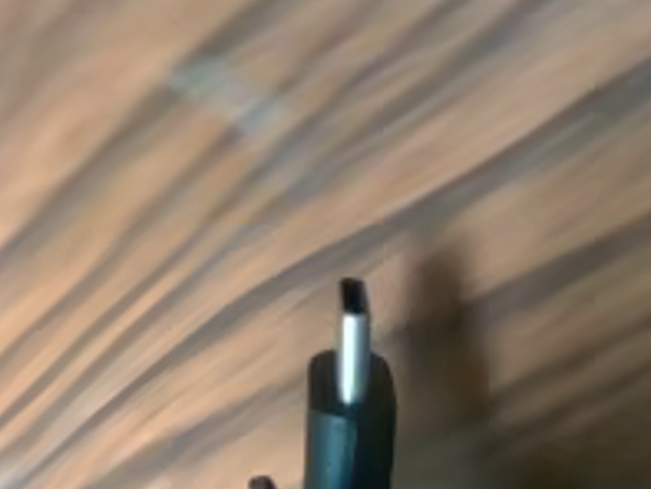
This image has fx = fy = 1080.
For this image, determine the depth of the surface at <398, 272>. 9.5 centimetres
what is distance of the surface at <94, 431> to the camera 13.5 centimetres
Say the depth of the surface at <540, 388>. 9.1 centimetres
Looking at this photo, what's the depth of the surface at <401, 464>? 10.5 centimetres
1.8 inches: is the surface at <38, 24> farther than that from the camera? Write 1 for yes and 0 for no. 1
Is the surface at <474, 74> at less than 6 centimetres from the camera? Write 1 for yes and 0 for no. 0
